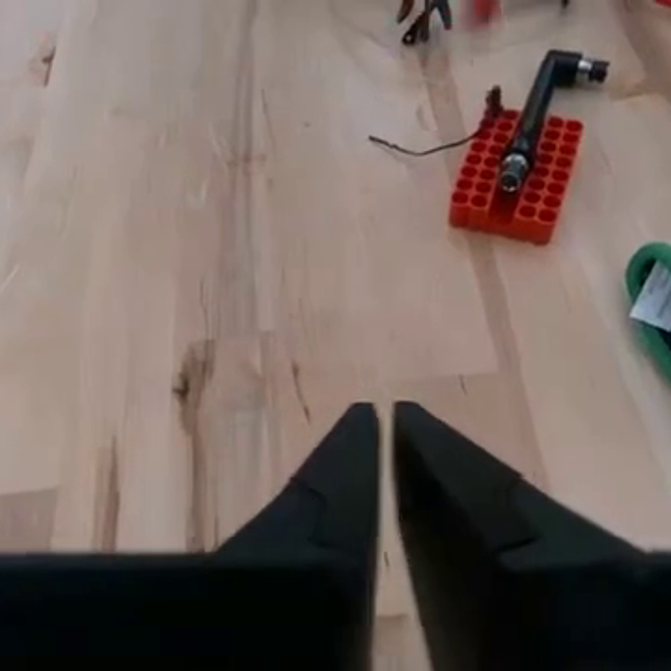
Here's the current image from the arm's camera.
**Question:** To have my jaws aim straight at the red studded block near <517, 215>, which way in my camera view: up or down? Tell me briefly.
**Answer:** Up.

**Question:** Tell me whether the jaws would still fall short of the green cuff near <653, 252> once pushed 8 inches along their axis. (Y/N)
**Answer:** N

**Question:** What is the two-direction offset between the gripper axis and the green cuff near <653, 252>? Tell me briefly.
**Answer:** Needs 4.3 inches right and 0.2 inches up to point at the green cuff near <653, 252>.

